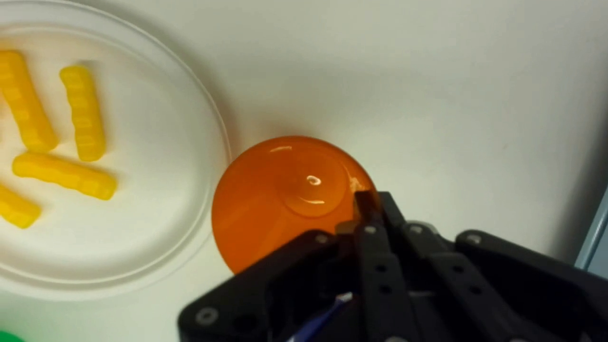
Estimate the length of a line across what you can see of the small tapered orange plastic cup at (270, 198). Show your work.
Actual size: about 7.9 cm
Opposite edges: (211, 223), (357, 163)
Apparent size = sqrt((357 - 211)^2 + (223 - 163)^2) = 158 px
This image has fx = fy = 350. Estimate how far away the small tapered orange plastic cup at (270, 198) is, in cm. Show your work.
Distance = focal length * actual size / apparent size = 350 * 7.9 / 158 = 17.5 cm
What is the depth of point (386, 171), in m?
0.262
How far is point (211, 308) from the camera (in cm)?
8.9
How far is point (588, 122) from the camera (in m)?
0.285
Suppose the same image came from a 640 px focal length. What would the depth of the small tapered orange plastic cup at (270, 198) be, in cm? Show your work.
Distance = focal length * actual size / apparent size = 640 * 7.9 / 158 = 32.0 cm
